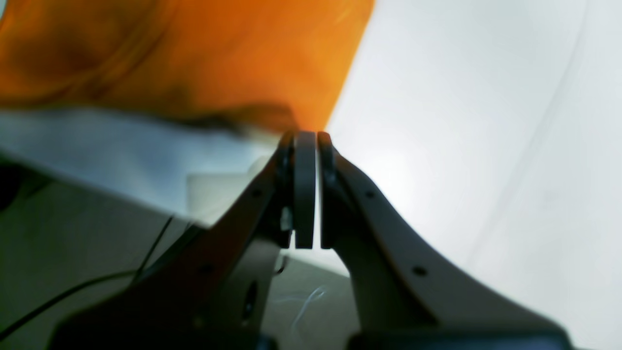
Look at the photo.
In this picture, how far from the camera is pixel (449, 169)? Round it. Answer: Roughly 20 centimeters.
In this picture, how far from the camera is pixel (55, 193)? Round it. Answer: Roughly 93 centimeters.
Tell me the distance between pixel (25, 246) and pixel (449, 169). Round it. Answer: Roughly 141 centimeters.
